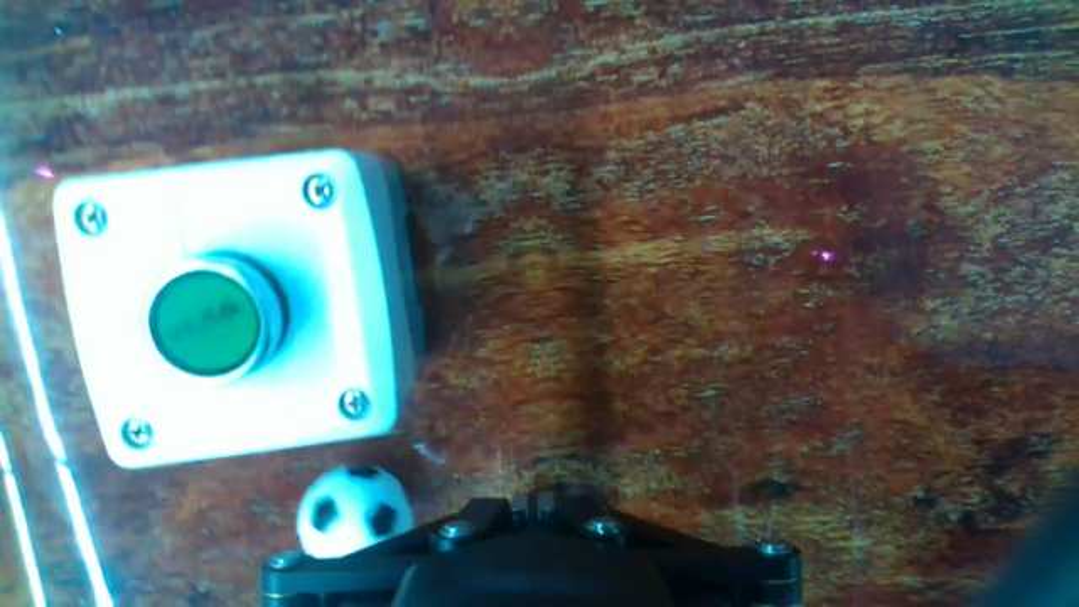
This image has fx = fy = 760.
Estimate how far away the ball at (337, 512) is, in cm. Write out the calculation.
True size ≈ 3.7 cm
Edge pixels: (297, 529), (402, 487)
Size in the image = sqrt((402 - 297)^2 + (529 - 487)^2) = 113 px
Distance from the camera = focal length * true size / size in the image = 760 * 3.7 / 113 = 24.9 cm
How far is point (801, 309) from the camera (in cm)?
26.5
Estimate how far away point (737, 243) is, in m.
0.260
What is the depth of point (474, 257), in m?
0.256
